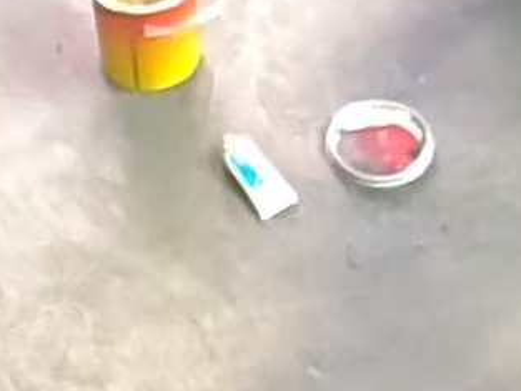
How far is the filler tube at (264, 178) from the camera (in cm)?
184.6
